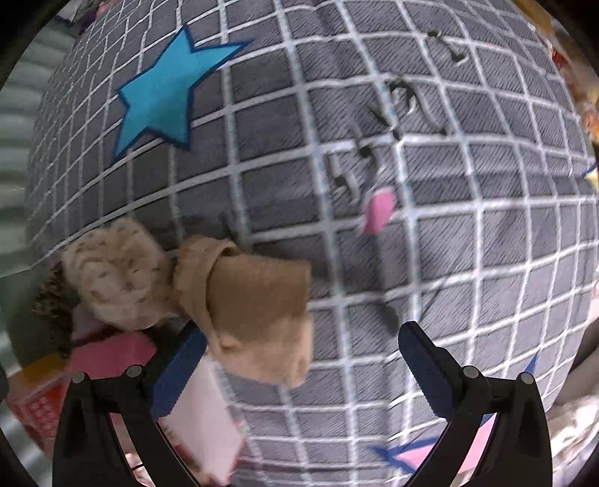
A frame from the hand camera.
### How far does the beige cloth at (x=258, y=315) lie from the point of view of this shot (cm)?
10.5

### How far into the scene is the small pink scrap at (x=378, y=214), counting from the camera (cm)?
11.4

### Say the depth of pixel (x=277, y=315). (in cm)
10.5

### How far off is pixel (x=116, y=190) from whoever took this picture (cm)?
13.6

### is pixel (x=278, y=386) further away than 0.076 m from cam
yes

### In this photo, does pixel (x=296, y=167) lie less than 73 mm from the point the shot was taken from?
no

